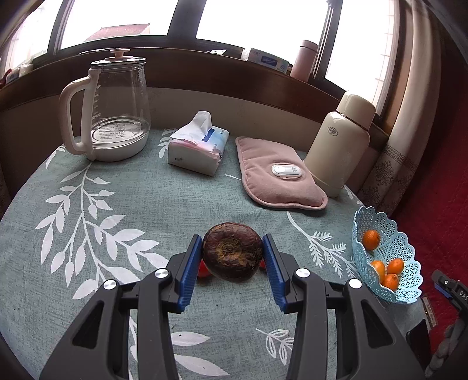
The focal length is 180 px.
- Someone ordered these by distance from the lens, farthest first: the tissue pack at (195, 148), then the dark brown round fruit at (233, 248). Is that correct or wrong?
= correct
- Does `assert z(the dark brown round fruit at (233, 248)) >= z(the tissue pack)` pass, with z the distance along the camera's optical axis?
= no
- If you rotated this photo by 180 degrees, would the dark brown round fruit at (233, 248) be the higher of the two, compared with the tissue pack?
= yes
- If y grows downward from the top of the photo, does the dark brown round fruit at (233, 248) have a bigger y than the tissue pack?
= yes
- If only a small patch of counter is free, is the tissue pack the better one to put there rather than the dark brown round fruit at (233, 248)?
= no
